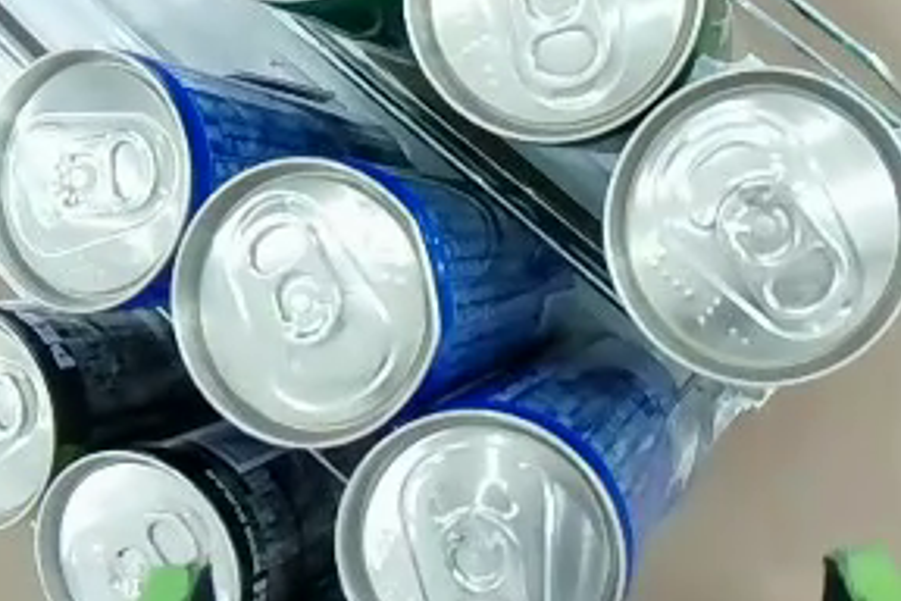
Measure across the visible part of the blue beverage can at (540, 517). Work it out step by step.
Physical size ≈ 4.8 cm
Endpoints: (389, 437), (634, 568)
Apparent size = √((634 - 389)² + (568 - 437)²) = 278 px
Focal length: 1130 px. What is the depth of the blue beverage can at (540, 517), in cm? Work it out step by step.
Depth = focal length × physical size / apparent size = 1130 × 4.8 / 278 = 19.5 cm
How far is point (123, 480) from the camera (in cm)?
22.4
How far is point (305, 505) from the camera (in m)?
0.248
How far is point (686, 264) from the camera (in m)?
0.181
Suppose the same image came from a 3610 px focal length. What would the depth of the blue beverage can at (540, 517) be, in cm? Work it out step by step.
Depth = focal length × physical size / apparent size = 3610 × 4.8 / 278 = 62.3 cm
